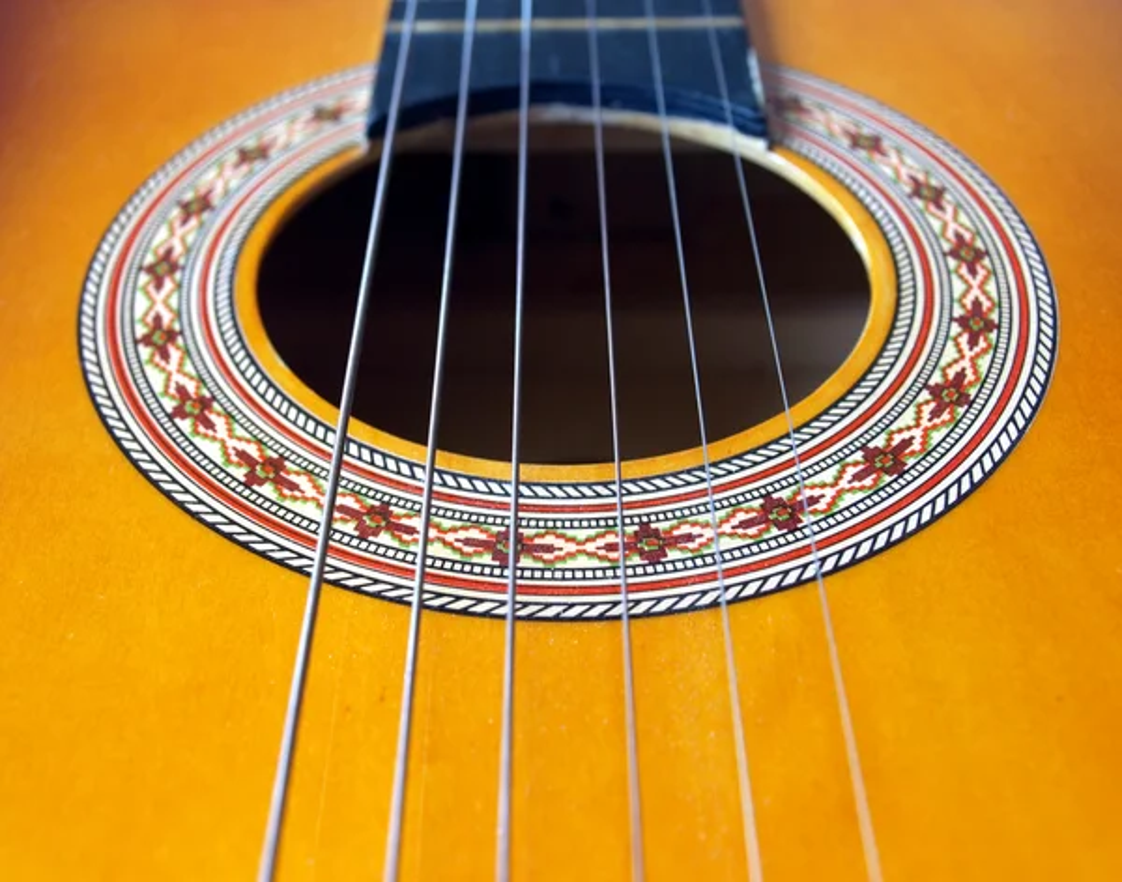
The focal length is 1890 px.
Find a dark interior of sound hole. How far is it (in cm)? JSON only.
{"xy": [567, 296], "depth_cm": 27.9}
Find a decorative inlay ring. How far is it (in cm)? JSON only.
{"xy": [573, 526], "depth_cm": 23.1}
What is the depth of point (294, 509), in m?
0.23
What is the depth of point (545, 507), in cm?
23.3
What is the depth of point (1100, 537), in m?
0.23
